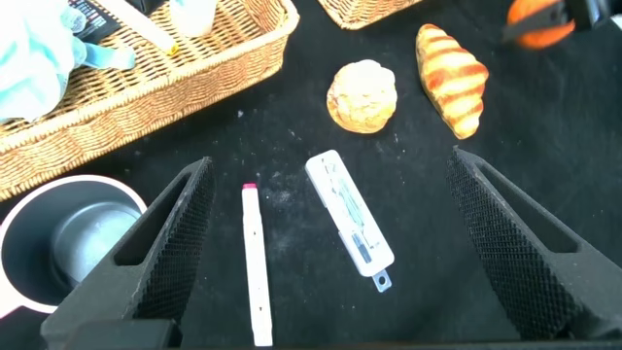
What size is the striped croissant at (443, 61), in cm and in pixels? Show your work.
Physical span ≈ 13.9 cm
Edges: (421, 28), (479, 116)
Span in the image = √((479 − 421)² + (116 − 28)²) = 105 px
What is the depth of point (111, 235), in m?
0.254
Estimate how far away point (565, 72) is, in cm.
48.9
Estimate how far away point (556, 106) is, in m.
0.457
